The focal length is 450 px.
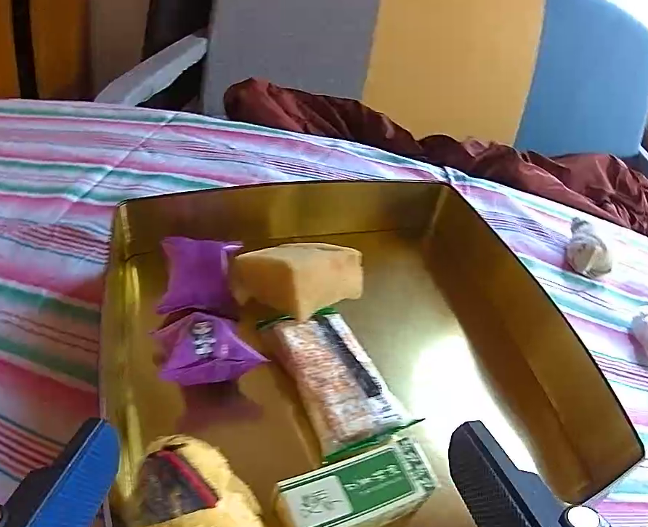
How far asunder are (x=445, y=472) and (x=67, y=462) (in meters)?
0.212

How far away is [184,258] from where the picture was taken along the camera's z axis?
28.9 cm

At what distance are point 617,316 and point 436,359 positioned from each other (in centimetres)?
23.4

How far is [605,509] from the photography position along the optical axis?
214 mm

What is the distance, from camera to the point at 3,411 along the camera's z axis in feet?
0.673

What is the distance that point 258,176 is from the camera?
0.438 m

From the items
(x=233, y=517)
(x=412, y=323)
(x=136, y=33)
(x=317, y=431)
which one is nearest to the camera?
(x=233, y=517)

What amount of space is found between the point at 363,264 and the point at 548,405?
0.179 metres

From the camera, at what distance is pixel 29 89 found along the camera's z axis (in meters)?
0.934

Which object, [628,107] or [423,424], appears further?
[628,107]

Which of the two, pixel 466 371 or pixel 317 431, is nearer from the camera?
pixel 317 431

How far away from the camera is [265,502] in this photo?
20.1 centimetres

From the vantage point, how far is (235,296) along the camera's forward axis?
30.5 cm

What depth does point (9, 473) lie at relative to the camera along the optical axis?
17.8 centimetres

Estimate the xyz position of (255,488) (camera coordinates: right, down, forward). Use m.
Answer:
(-0.034, 0.115, 0.206)

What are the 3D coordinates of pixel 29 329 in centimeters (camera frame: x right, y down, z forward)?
(-20.2, 4.3, 25.6)

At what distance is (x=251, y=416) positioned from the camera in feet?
0.785

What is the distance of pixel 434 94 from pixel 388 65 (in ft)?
0.404

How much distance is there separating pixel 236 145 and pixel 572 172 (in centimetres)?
54.8

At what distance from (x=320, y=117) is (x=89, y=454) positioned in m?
0.585

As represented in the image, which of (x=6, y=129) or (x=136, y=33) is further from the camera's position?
(x=136, y=33)

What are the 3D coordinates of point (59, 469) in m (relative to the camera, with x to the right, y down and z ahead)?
(-0.056, 0.044, 0.075)

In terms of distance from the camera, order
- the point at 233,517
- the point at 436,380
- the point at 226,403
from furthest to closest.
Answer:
1. the point at 436,380
2. the point at 226,403
3. the point at 233,517
